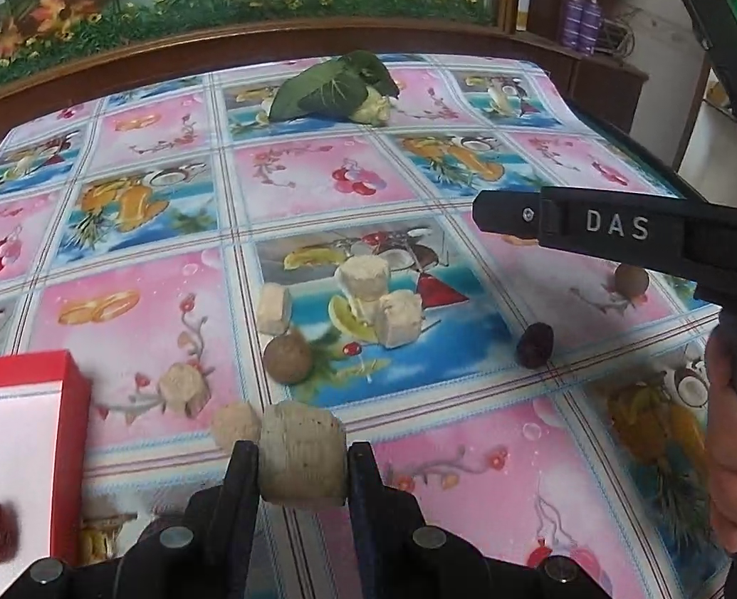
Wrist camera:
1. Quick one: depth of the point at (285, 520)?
5.8 inches
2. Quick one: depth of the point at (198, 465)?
6.3 inches
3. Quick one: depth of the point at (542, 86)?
21.5 inches
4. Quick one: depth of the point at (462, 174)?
13.9 inches
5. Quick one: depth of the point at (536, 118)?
19.7 inches
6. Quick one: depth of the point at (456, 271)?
10.3 inches
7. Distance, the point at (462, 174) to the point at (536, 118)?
9.4 inches
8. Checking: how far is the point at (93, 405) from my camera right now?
6.9 inches
